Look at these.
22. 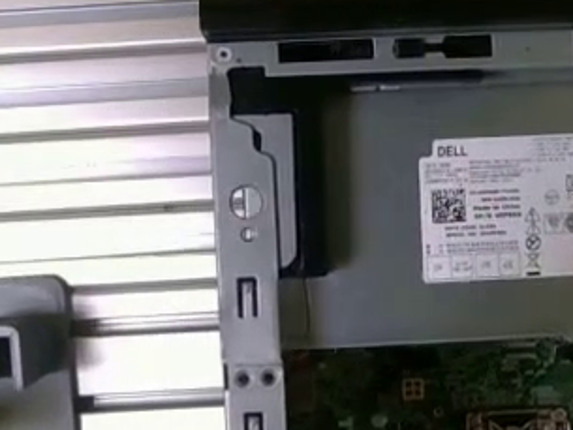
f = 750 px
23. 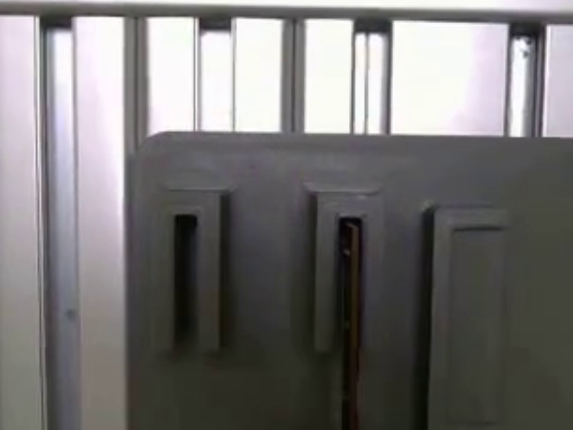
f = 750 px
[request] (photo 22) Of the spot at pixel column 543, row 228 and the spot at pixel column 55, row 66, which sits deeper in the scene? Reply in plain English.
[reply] The spot at pixel column 55, row 66 sits farther back.
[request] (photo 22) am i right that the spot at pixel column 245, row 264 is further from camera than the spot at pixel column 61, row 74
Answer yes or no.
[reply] no
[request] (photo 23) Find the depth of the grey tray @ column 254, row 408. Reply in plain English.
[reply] Close to 18.3 centimetres.
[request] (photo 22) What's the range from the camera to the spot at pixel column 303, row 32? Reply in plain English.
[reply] It's roughly 21.3 centimetres from the lens.
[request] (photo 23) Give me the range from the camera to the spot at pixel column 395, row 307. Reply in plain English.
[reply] It's about 18.1 centimetres away.
